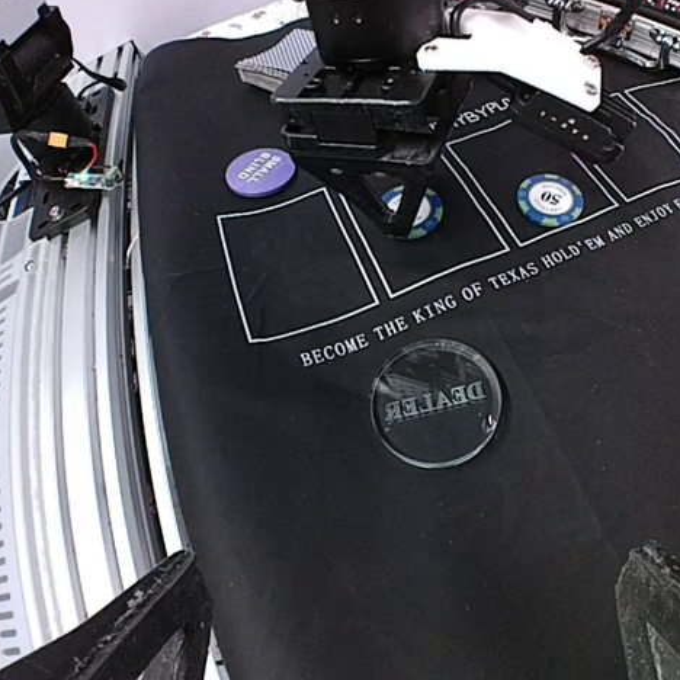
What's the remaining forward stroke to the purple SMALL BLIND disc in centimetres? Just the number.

26.0

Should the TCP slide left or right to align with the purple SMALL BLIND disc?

left

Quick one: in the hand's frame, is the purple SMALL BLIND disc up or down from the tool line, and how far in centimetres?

5.1 up

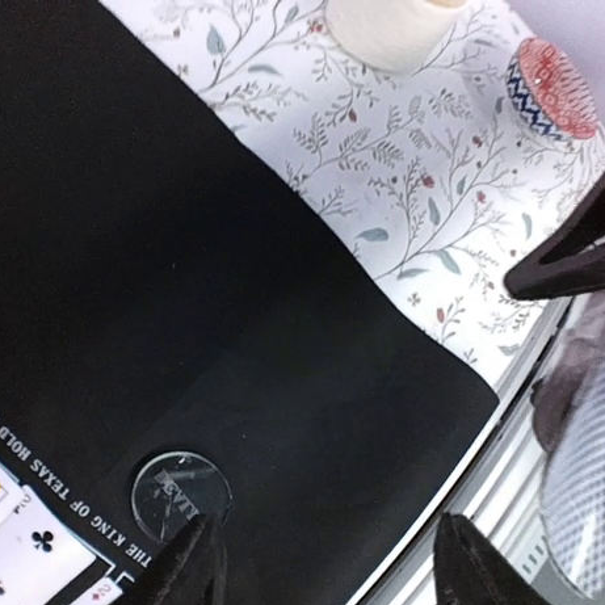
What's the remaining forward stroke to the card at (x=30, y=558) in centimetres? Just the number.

5.1

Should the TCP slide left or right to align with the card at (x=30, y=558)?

left

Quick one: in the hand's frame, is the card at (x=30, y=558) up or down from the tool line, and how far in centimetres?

13.2 down

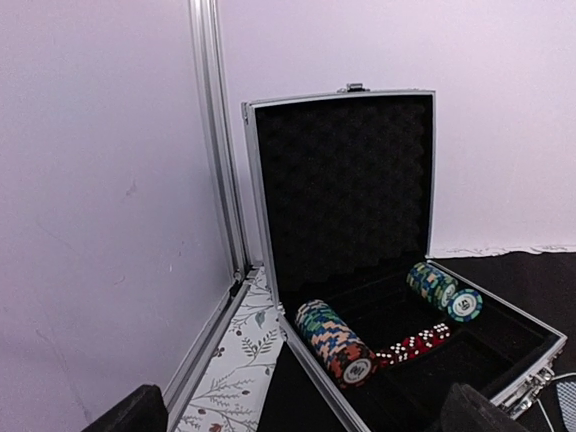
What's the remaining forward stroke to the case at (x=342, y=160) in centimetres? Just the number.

25.5

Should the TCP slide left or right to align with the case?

right

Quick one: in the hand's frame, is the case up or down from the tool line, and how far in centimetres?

1.5 up

